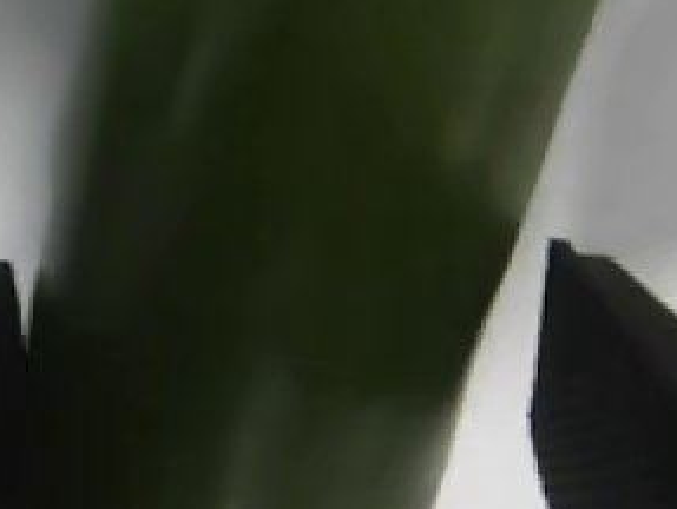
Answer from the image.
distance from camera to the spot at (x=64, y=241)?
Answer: Approximately 108mm.
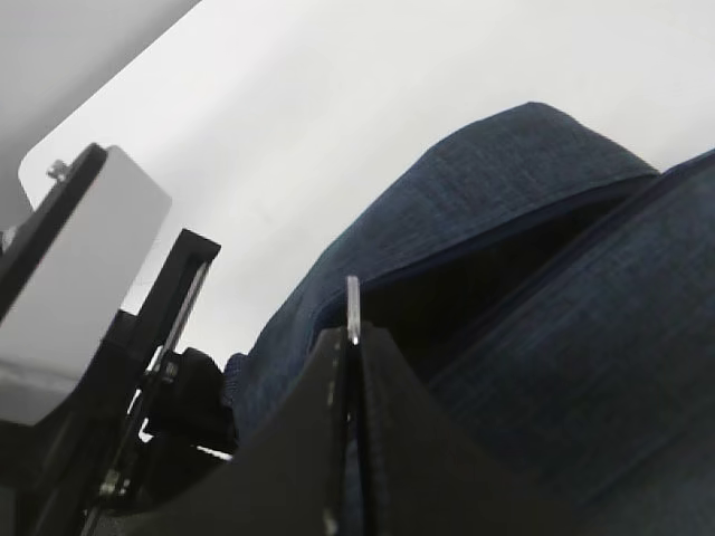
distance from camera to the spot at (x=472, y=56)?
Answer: Approximately 496mm.
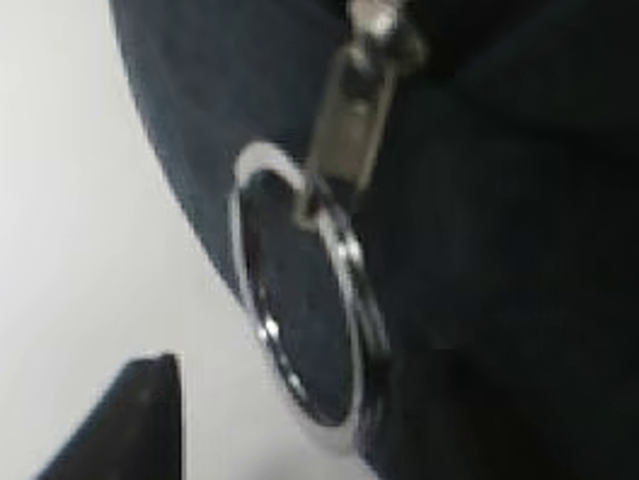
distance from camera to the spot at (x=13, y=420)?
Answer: Approximately 169mm.
